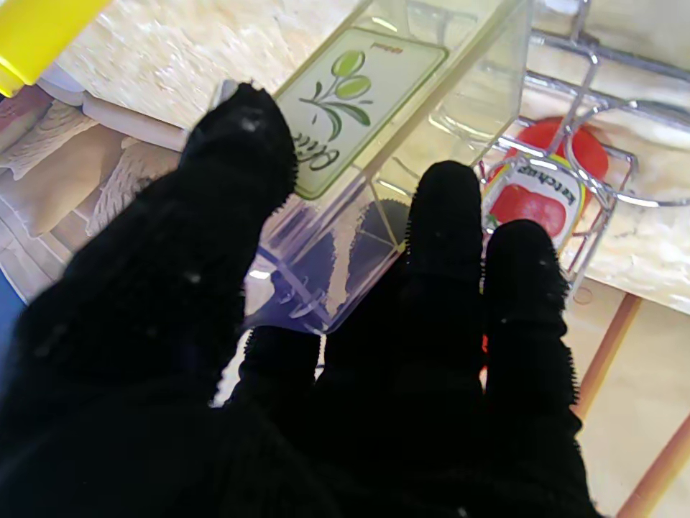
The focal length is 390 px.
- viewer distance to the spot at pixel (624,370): 11.2 in
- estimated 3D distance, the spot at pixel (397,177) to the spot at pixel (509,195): 3.5 in
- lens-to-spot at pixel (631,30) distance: 5.6 in
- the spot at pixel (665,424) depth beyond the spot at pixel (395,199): 5.6 in
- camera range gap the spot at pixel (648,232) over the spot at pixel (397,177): 4.2 in
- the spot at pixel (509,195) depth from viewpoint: 7.2 in
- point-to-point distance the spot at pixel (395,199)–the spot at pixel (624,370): 10.4 in
